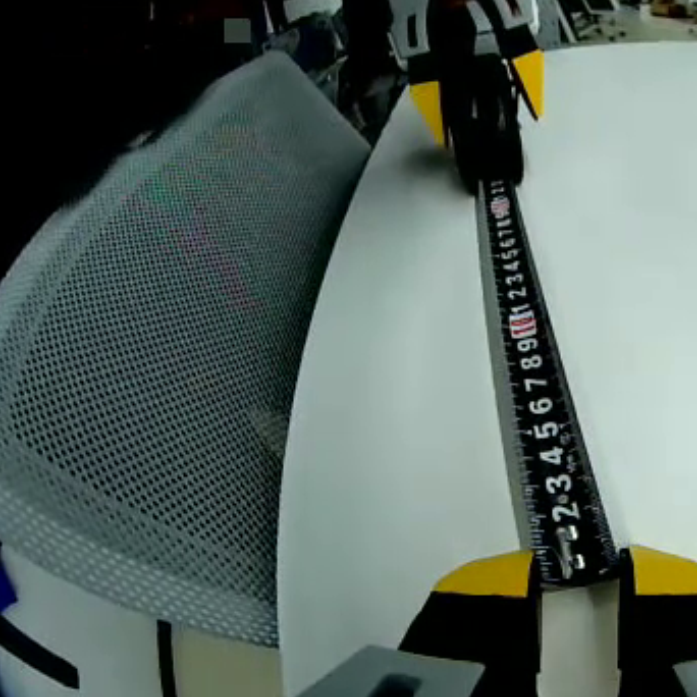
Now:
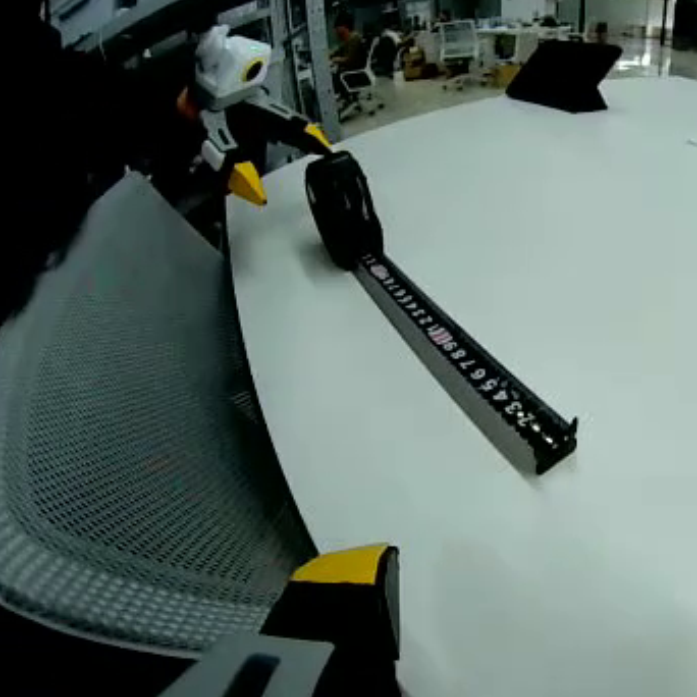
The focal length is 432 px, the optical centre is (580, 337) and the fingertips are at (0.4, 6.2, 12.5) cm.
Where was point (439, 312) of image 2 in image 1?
[536, 287]
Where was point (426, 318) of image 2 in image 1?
[520, 291]
